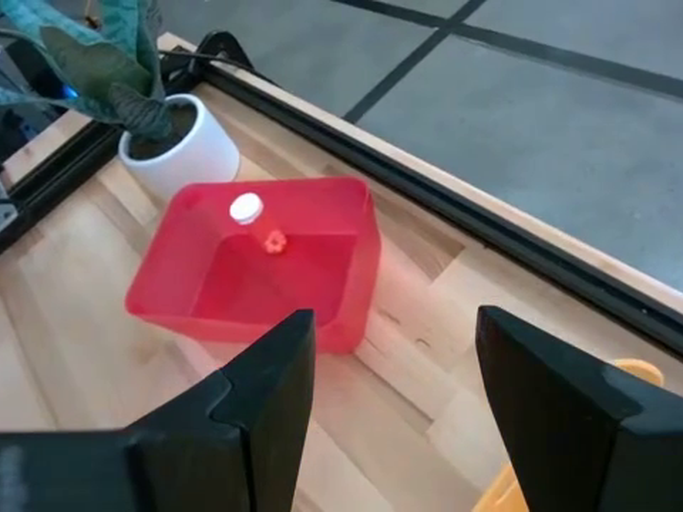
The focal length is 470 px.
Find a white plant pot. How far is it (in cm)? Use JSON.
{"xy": [201, 161], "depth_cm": 45.6}
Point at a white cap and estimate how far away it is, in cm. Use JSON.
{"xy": [245, 211], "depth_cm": 37.5}
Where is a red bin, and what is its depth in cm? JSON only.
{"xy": [216, 289], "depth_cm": 42.4}
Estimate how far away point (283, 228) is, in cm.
42.5
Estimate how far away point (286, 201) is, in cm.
38.9
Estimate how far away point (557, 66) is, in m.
1.563
